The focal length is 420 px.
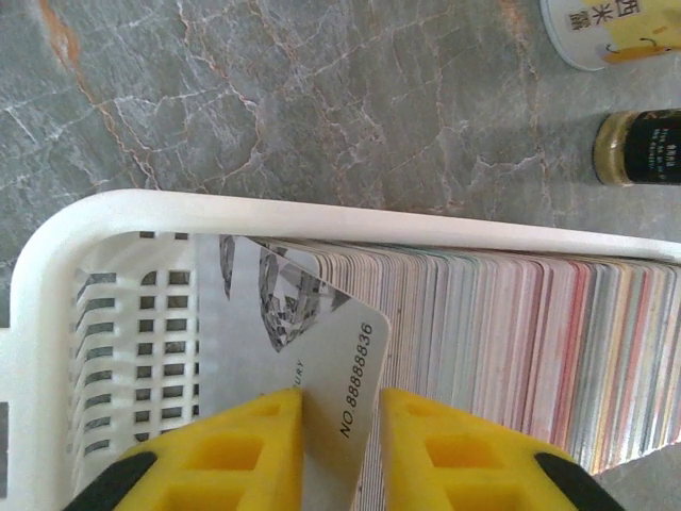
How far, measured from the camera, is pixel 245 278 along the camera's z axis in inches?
4.20

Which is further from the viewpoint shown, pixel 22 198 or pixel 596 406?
pixel 596 406

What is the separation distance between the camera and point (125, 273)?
0.396ft

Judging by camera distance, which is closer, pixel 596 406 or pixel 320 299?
pixel 320 299

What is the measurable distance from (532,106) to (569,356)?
0.12 metres

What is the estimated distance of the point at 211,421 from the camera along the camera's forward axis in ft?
0.24

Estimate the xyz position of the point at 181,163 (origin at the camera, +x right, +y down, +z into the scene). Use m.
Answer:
(-0.049, -0.026, 0.124)

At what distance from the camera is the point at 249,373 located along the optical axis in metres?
0.11

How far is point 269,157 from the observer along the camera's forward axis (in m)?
0.14

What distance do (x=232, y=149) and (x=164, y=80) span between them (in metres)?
0.03

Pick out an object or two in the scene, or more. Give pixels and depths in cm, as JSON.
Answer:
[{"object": "white basket", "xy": [214, 212], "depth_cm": 9.1}, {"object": "whitish credit card", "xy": [330, 341], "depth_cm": 8.1}]

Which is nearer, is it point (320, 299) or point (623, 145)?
point (320, 299)

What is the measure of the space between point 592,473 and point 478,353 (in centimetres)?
9.2

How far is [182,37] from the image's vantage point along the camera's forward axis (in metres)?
0.12

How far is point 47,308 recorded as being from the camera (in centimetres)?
7.9

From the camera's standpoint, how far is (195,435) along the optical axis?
6.9 centimetres

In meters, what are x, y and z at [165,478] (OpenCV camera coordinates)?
(-0.025, 0.032, 0.058)
